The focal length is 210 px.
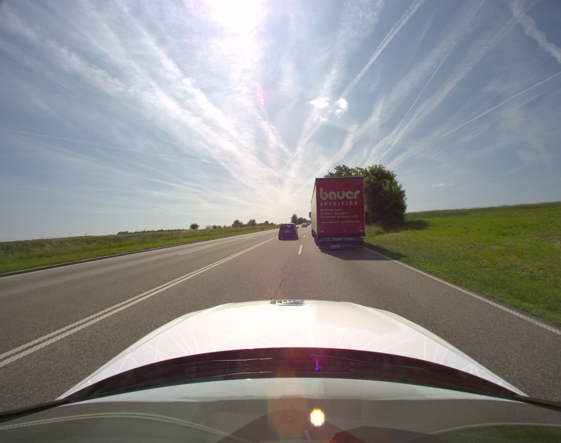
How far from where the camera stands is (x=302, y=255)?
31.8 feet

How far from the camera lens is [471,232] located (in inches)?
507

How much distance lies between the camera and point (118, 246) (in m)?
13.7

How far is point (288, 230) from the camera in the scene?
60.1 feet

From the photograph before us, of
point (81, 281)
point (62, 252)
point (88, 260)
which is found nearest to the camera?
point (81, 281)

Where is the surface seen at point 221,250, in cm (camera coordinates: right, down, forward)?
(-385, 180, 1280)

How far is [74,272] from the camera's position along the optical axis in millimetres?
7528

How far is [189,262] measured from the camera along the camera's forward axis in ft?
29.2

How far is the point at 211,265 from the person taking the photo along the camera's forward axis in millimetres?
7959

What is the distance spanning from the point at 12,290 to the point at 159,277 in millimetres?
3445

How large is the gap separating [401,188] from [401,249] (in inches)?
472

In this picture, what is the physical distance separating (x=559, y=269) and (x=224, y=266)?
9.68m

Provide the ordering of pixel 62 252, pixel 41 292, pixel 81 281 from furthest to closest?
1. pixel 62 252
2. pixel 81 281
3. pixel 41 292

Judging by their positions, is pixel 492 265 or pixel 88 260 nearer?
pixel 492 265

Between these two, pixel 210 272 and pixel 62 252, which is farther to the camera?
pixel 62 252

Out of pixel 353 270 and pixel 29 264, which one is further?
pixel 29 264

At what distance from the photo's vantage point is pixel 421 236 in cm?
1344

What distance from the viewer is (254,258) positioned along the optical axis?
9281 mm

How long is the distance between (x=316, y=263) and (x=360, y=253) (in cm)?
363

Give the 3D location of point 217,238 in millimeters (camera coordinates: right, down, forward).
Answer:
(-7434, 2042, 23417)

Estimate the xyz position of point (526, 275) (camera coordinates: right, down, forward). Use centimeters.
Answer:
(646, 145, 561)

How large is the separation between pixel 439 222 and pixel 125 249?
23.3 m

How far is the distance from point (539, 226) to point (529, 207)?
98.3ft
